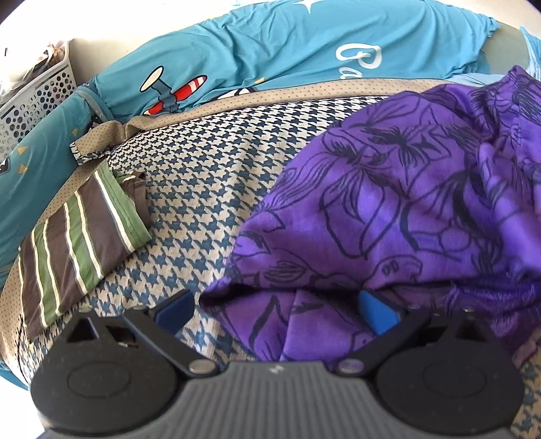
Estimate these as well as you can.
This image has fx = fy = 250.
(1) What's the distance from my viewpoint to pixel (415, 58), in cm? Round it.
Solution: 29 centimeters
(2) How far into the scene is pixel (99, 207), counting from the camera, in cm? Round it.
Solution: 27 centimeters
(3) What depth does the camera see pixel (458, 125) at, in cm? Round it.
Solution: 15 centimeters
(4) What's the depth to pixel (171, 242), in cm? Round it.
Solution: 25 centimeters
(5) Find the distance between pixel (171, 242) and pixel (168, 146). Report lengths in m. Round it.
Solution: 0.20 meters
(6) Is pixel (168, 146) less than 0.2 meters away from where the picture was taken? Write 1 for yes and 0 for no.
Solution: 0
